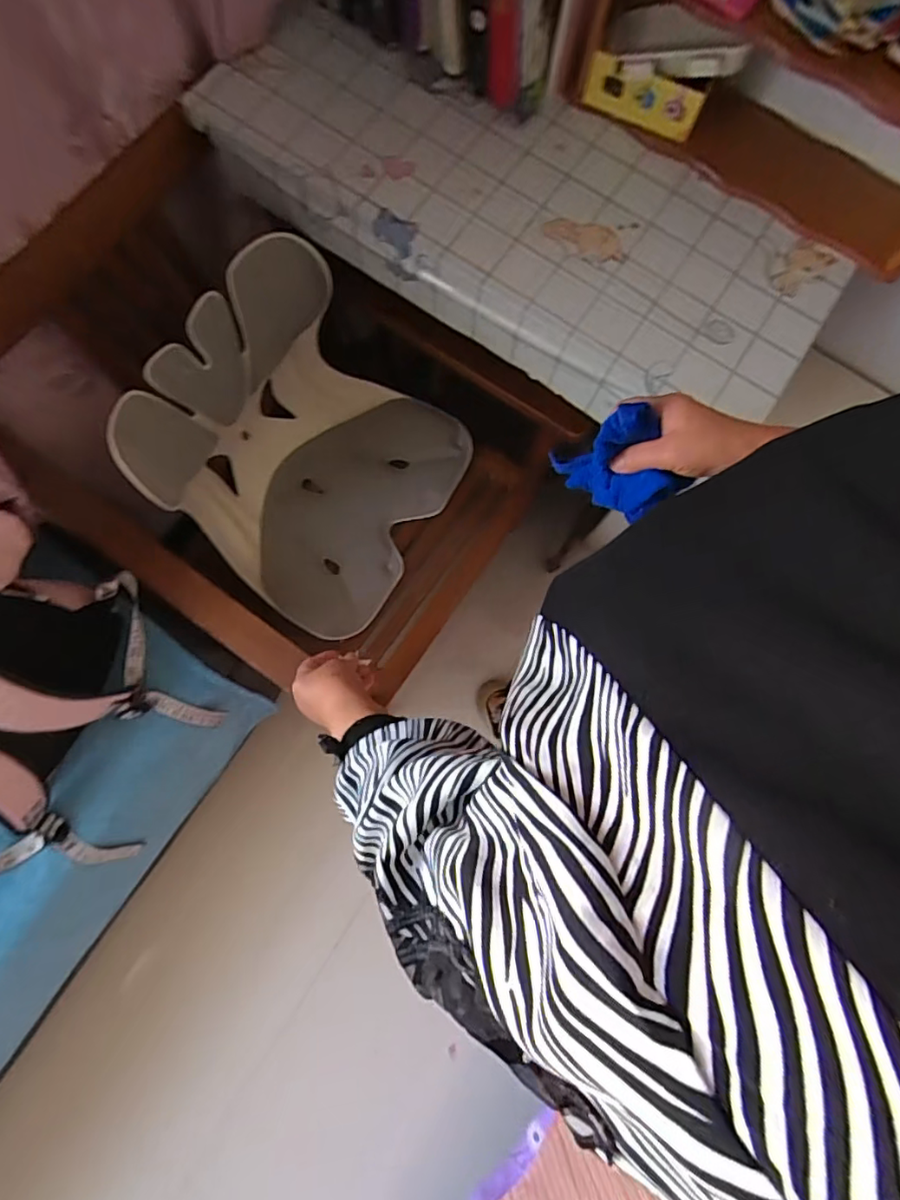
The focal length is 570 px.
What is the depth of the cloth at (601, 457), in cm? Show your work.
Edge pixels: (565, 486), (660, 419)
Real size ≈ 9.4 cm
Apparent size = sqrt((660 - 565)^2 + (486 - 419)^2) = 116 px
Depth = focal length * real size / apparent size = 570 * 9.4 / 116 = 46.2 cm
